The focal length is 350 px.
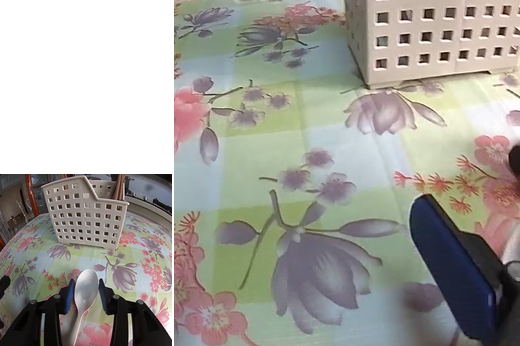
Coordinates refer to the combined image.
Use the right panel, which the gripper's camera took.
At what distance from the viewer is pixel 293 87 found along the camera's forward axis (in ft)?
0.854

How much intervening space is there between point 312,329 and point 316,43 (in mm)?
247

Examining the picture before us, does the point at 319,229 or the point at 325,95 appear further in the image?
the point at 325,95

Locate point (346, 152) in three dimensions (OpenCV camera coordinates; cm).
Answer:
(0.0, -1.3, 21.8)

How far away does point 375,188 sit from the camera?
0.657ft

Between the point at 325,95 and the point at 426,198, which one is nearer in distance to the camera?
the point at 426,198

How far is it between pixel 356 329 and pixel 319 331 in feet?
0.054

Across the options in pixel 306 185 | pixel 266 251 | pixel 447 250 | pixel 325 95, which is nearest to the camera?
pixel 447 250

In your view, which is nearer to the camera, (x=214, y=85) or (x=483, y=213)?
(x=483, y=213)

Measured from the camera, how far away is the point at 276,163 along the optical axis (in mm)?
212

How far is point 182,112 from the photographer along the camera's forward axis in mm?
241

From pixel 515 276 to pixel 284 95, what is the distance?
0.707 feet

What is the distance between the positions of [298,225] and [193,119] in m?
0.121

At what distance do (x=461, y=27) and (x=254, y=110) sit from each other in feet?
0.537

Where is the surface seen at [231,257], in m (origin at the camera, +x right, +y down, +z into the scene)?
(-0.058, 0.046, 0.170)

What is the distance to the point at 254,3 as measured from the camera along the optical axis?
0.372 meters

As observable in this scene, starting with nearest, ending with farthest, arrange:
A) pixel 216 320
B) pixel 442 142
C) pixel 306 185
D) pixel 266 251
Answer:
1. pixel 216 320
2. pixel 266 251
3. pixel 306 185
4. pixel 442 142

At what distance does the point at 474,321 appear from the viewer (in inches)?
3.14

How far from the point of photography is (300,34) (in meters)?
0.316

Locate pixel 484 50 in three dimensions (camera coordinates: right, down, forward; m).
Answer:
(0.113, -0.089, 0.248)

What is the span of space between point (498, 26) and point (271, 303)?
0.783 feet

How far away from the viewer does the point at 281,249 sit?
175 mm

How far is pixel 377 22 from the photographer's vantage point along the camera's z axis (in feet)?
0.702
